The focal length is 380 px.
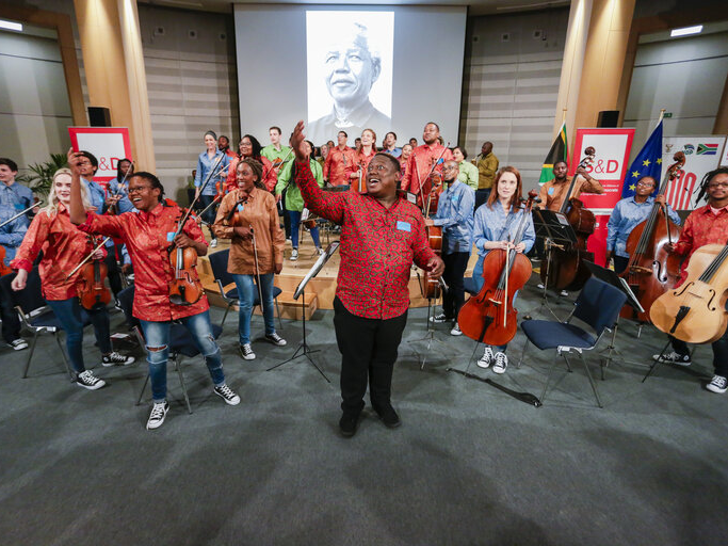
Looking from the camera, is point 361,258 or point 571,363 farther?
point 571,363

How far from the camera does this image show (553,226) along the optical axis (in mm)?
4066

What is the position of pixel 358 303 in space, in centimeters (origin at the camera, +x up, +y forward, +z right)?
(-17, 216, -3)

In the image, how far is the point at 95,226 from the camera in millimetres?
2073

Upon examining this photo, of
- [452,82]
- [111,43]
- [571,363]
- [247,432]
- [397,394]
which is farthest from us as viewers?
[452,82]

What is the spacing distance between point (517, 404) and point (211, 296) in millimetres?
3847

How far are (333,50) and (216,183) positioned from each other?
15.5ft

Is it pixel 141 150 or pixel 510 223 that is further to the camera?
pixel 141 150

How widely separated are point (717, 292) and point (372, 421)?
8.63 feet

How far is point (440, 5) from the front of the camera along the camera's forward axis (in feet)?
27.8

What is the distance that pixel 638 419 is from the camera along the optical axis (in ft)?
9.24

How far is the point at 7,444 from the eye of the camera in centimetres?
237

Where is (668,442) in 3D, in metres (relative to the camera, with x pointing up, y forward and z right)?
(-1.12, 2.59, 2.02)

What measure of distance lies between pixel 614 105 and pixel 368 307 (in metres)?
6.07

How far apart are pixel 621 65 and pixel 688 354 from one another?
15.1 feet

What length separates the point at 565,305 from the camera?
505cm

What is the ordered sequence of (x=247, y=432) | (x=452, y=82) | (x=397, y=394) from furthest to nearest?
(x=452, y=82) → (x=397, y=394) → (x=247, y=432)

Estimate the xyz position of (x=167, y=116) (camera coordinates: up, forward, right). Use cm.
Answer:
(384, 915, -483)

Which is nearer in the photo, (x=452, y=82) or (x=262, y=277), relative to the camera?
(x=262, y=277)

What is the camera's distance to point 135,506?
6.42 feet

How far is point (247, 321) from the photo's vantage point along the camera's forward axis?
3.44 meters

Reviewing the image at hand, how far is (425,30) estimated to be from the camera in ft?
28.1

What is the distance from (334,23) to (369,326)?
27.9 ft
